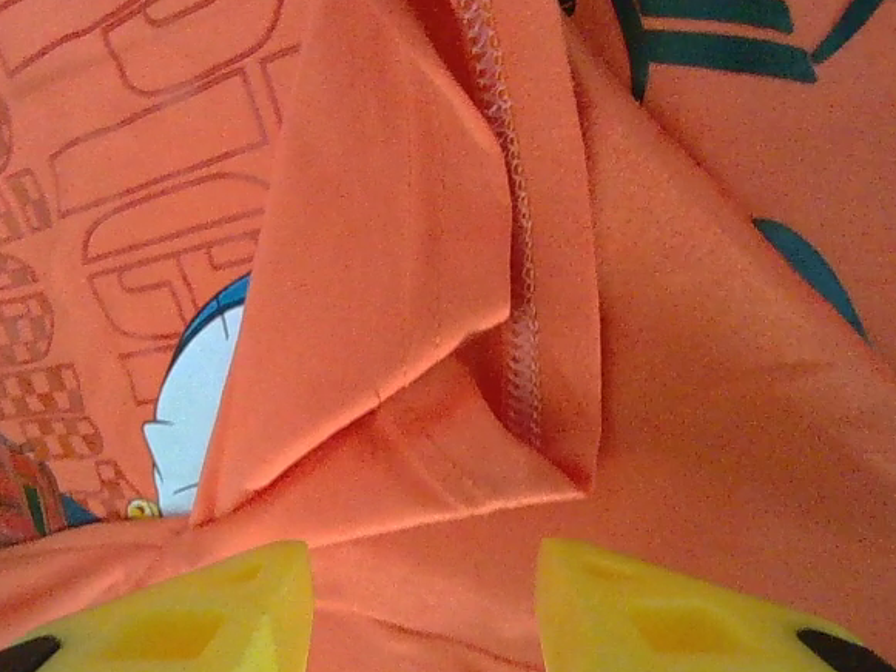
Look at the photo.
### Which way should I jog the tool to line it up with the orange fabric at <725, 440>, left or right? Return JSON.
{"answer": "right"}

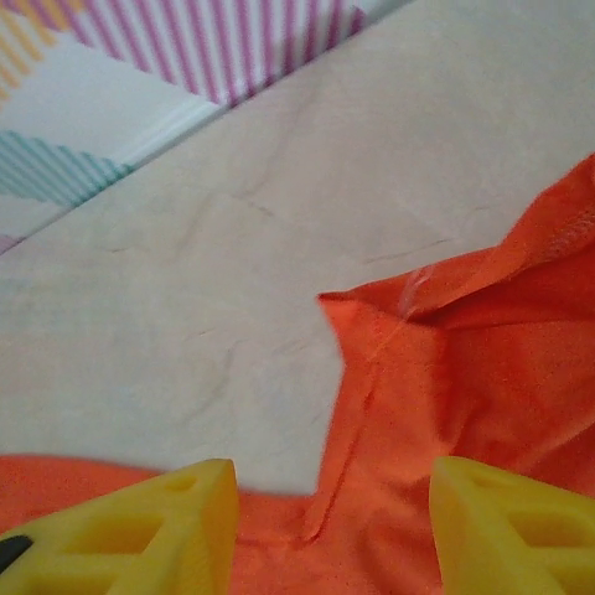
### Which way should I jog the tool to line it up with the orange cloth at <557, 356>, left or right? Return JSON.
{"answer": "right"}

